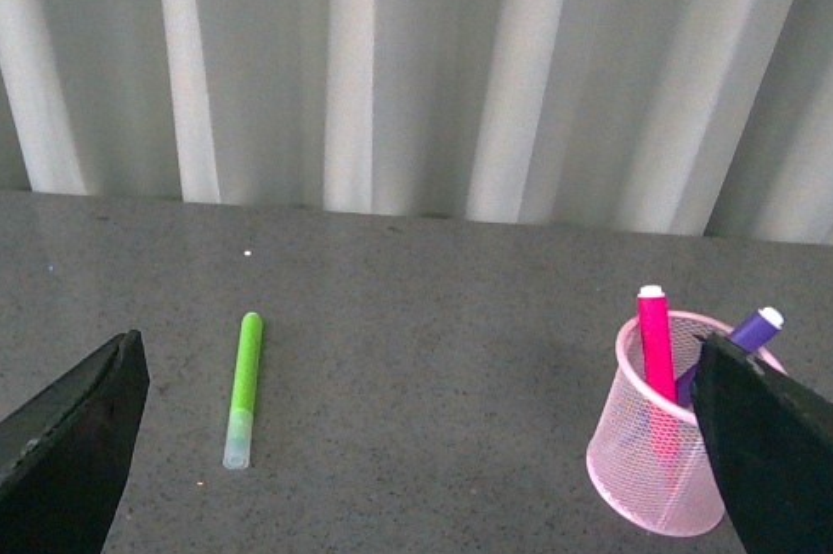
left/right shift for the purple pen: right by 0.208 m
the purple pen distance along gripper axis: 0.201 m
